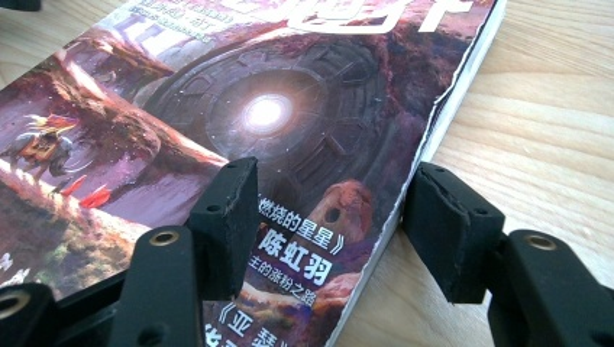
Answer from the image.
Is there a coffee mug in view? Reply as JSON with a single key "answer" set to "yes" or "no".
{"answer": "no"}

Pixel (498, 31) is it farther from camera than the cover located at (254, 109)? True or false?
True.

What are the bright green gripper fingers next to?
The fingers are black; they're beside a book or magazine.

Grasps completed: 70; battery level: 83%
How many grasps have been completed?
70 grasps have been completed.

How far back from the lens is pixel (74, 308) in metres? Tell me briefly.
0.061m from the camera.

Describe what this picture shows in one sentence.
Two black gripper fingers are positioned around the edge of a magazine or book with a colourful illustrated cover, lying on a light wooden surface.

